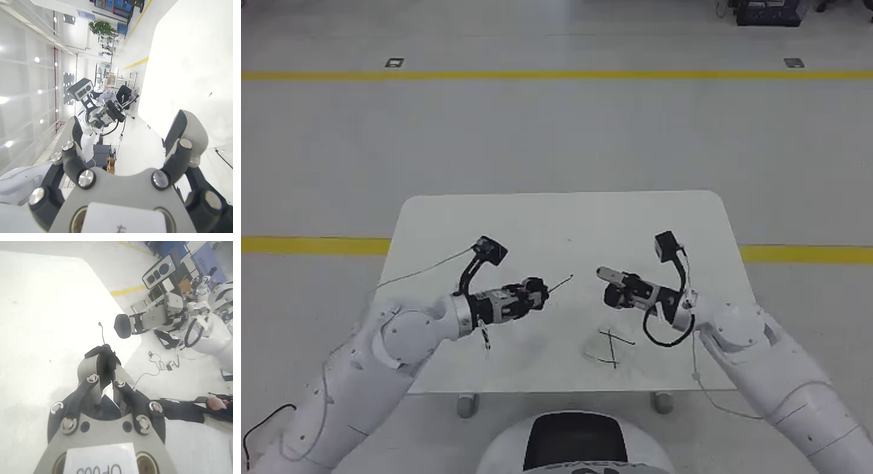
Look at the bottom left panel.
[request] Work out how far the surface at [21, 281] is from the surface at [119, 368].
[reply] They're about 45.8 centimeters apart.
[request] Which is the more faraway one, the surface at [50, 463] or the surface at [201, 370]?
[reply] The surface at [201, 370] is further.
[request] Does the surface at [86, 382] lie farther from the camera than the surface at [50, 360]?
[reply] No.
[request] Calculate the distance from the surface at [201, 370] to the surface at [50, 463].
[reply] approx 403.6 centimeters
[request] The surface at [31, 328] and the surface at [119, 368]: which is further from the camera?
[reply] The surface at [31, 328].
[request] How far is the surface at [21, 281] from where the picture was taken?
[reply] Its depth is about 30.0 centimeters.
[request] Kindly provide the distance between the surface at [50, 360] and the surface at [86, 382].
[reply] Best guess: 26.9 centimeters.
